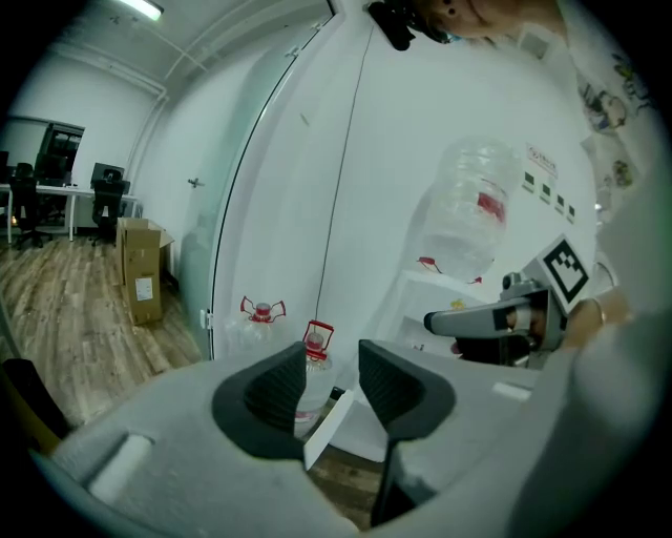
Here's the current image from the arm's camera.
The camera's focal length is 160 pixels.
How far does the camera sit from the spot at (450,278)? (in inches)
16.0 inches
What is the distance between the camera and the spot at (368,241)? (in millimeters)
648 millimeters
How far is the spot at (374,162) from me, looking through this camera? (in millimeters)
611 millimeters
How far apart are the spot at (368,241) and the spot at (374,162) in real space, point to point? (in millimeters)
353 millimeters
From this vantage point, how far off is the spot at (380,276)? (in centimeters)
64.5 centimeters
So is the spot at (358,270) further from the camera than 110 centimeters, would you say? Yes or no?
no
